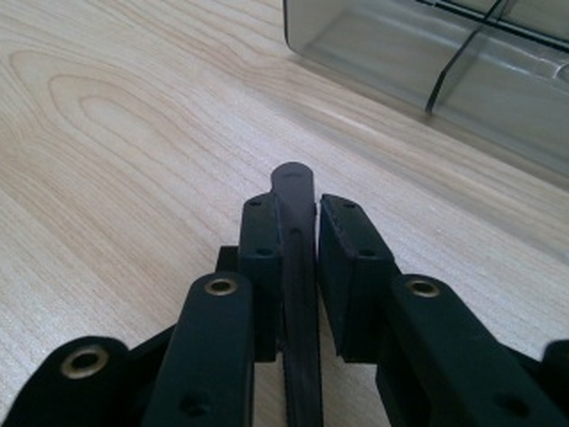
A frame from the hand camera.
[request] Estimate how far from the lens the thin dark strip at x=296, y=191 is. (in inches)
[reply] 4.2 inches
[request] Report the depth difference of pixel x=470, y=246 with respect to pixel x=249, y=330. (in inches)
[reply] 2.3 inches
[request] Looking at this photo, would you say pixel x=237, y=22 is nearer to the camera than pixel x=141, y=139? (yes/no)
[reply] no
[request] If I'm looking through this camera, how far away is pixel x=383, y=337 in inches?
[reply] 3.0 inches
